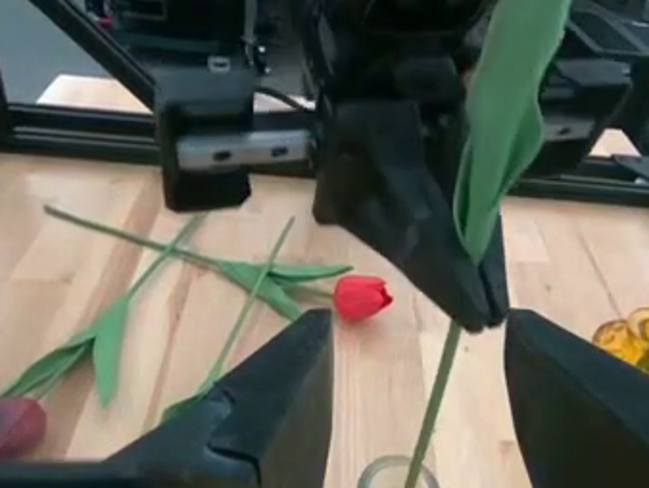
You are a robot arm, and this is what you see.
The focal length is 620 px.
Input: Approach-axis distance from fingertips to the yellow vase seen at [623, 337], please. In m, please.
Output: 0.259 metres.
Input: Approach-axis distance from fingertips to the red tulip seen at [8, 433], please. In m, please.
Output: 0.197 metres.
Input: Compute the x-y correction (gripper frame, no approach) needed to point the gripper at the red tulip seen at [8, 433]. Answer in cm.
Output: 21.9 centimetres left, 18.4 centimetres down.
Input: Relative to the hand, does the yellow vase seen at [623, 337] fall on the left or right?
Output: Right.
